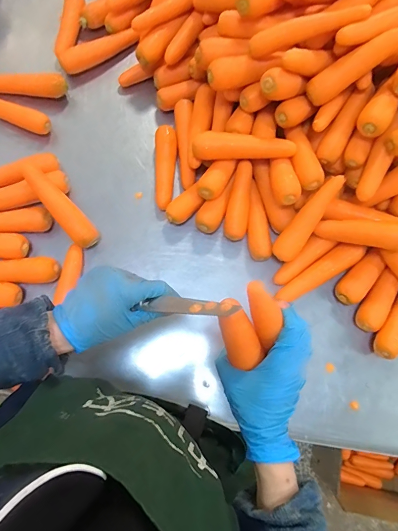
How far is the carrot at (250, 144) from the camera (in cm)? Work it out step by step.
Endpoints: (192, 146), (296, 146)
Actual size ≈ 17.7 cm
Size in the image = 296 - 192 = 104 px
Focal length ≈ 350 px
Depth = focal length · actual size / size in the image = 350 · 17.7 / 104 = 59.6 cm
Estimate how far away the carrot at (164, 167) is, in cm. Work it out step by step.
Endpoints: (165, 124), (164, 210)
Actual size ≈ 16.4 cm
Size in the image = √((165 - 164)² + (210 - 124)²) = 86 px
Depth = focal length · actual size / size in the image = 350 · 16.4 / 86 = 66.7 cm
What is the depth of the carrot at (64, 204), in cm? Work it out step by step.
Endpoints: (27, 165), (93, 245)
Actual size ≈ 18.9 cm
Size in the image = √((93 - 27)² + (245 - 165)²) = 104 px
Depth = focal length · actual size / size in the image = 350 · 18.9 / 104 = 63.6 cm
